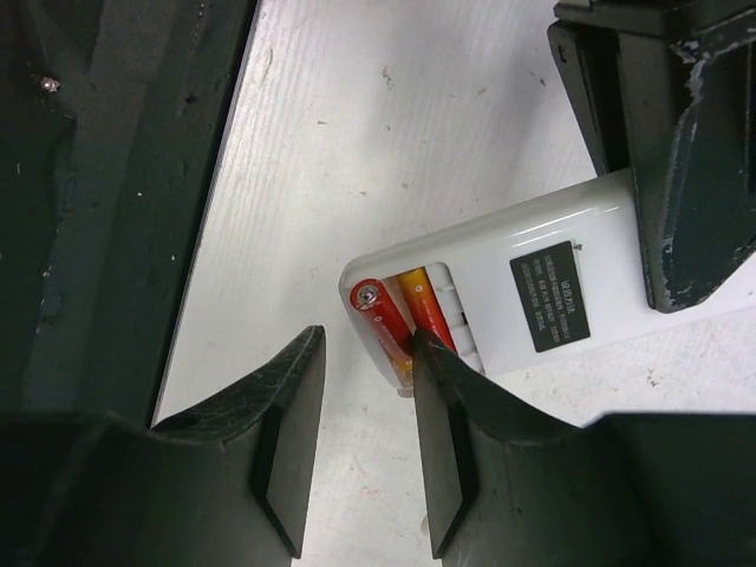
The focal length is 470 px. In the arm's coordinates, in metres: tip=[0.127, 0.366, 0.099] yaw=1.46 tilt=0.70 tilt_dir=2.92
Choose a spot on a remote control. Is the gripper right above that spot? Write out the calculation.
Remote control: at (532, 295)
Going straight down, the gripper lands at: (365, 337)
Offset right in the image ≈ 0.051 m
Offset up in the image ≈ 0.015 m
Image right, in the arm's axes = (cos(yaw), sin(yaw)) = (cos(1.46), sin(1.46)) = (0.111, 0.994)
Image up, in the arm's axes = (-sin(yaw), cos(yaw)) = (-0.994, 0.111)
Move = offset right * image right + offset up * image up = 0.051 * (0.111, 0.994) + 0.015 * (-0.994, 0.111) = (-0.009, 0.052) m
Target = tip + move = (0.127, 0.366) + (-0.009, 0.052) = (0.118, 0.418) m
Length of the move = sqrt((-0.009)^2 + 0.052^2) = 0.053 m
Lined up (within 0.02 m)? 0.053 >= 0.02, so no
